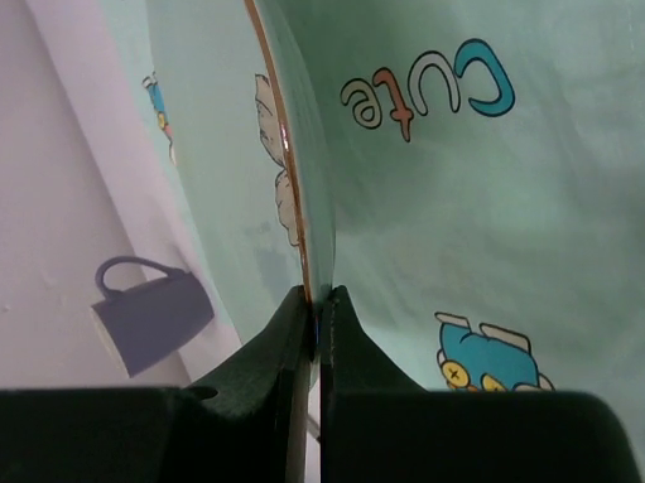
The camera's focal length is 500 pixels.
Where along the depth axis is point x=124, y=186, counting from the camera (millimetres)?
Around 631 millimetres.
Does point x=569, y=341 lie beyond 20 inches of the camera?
No.
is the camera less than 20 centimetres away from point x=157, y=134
No.
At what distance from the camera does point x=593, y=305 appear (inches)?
Around 6.3 inches.
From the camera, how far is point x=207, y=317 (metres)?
Around 0.532 metres.
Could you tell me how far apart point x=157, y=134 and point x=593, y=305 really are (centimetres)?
Around 38.8 centimetres.
